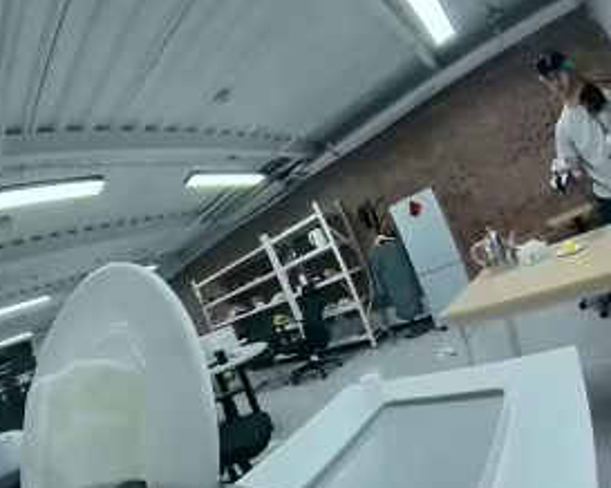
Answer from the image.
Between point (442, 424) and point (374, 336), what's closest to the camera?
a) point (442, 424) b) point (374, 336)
a

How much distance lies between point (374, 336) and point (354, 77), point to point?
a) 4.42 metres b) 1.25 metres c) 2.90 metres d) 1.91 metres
c

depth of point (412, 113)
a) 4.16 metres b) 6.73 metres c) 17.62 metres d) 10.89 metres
a

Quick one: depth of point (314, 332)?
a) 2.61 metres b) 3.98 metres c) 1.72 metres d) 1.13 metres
b

